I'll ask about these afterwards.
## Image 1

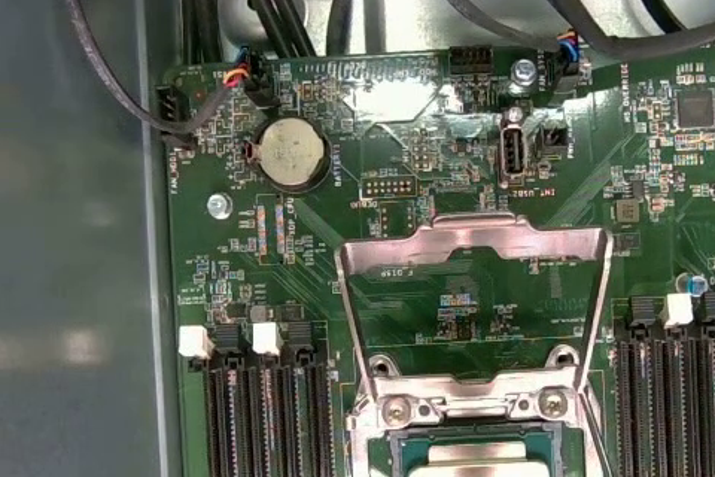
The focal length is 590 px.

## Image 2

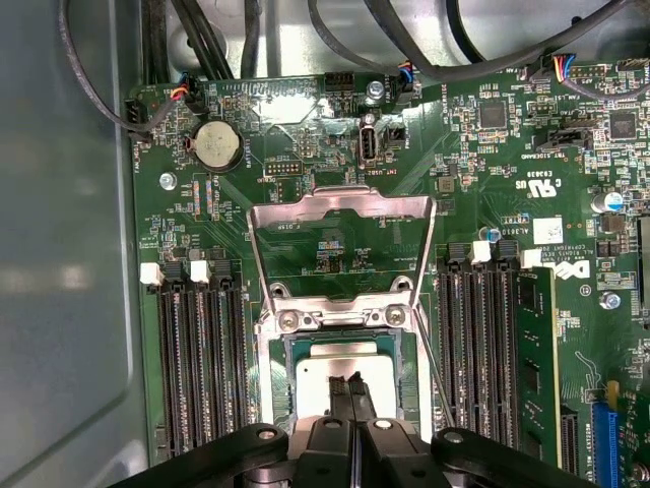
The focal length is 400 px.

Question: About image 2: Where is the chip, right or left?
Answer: Right.

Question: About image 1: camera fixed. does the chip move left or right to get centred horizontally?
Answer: Left.

